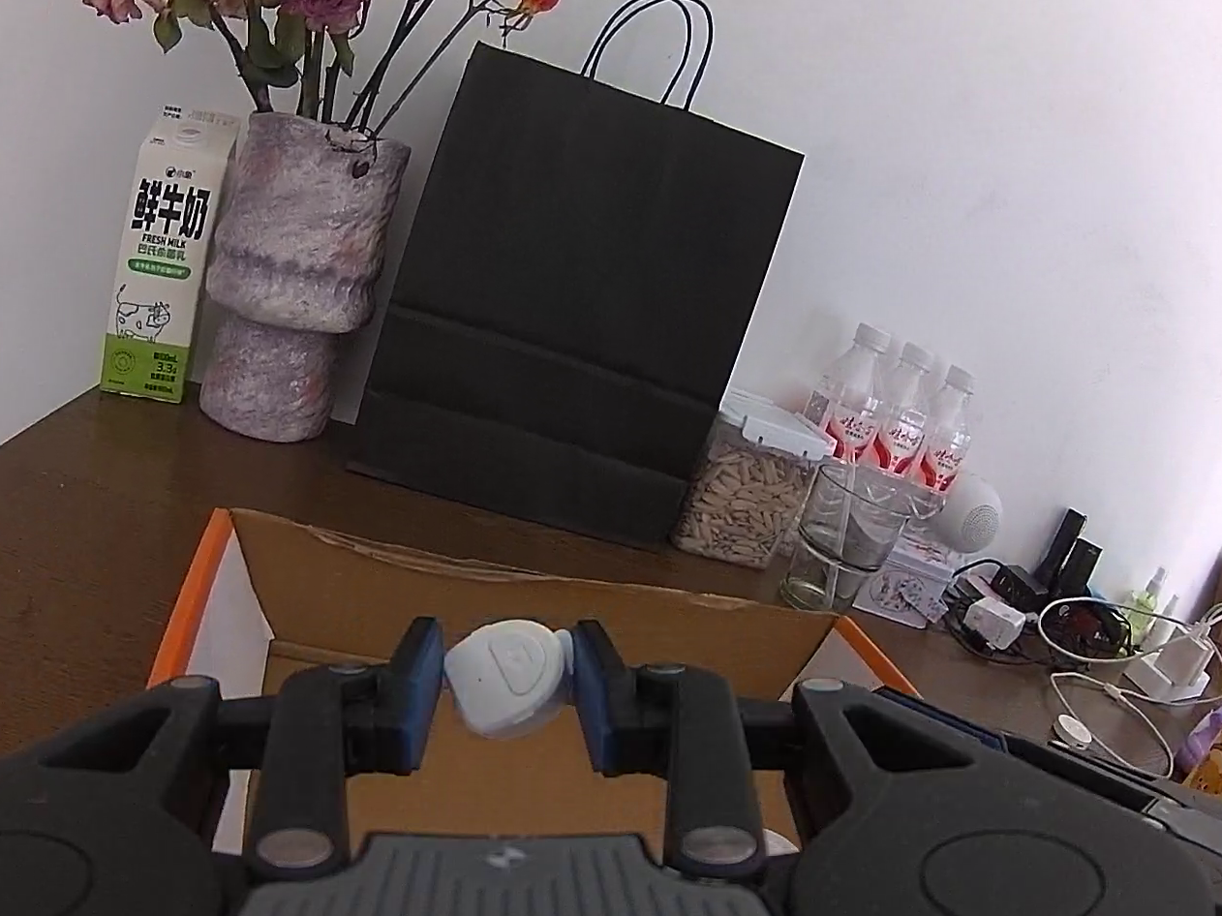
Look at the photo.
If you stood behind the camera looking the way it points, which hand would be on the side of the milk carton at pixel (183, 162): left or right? left
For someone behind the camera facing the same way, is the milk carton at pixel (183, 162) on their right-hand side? no
